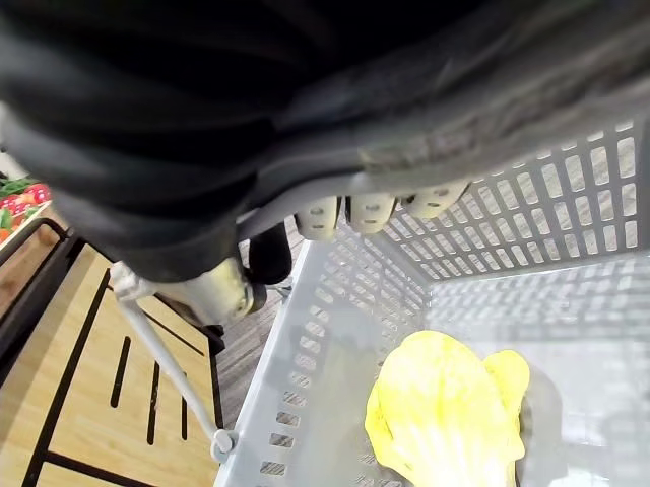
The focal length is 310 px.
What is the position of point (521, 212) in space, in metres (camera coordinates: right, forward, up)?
(0.165, 0.249, 0.035)

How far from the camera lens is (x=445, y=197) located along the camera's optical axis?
0.285ft

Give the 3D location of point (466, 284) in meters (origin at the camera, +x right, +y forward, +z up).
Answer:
(0.165, 0.339, -0.033)

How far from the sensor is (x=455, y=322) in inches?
12.94

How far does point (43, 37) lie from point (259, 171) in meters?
0.037

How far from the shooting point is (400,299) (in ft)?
1.072

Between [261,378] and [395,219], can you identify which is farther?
[395,219]

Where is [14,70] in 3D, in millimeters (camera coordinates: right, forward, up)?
(-42, 41, 26)

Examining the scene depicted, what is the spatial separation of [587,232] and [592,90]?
0.266 m

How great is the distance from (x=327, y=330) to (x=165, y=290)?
0.184m

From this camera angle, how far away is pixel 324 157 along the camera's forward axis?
0.064 m

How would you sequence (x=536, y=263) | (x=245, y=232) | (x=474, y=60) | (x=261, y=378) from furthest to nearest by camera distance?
(x=536, y=263) → (x=261, y=378) → (x=245, y=232) → (x=474, y=60)

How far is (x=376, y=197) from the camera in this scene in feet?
0.270

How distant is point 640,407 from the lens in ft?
0.666

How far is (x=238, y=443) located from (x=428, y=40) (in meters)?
0.214

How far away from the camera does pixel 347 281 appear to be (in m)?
0.282

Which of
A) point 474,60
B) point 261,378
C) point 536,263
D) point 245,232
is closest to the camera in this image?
point 474,60

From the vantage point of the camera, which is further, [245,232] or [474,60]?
[245,232]

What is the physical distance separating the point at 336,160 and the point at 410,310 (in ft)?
0.976

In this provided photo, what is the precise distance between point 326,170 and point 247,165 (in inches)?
0.68

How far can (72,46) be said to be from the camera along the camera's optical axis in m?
0.039

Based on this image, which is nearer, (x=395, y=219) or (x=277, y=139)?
(x=277, y=139)

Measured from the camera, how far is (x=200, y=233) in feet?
0.220
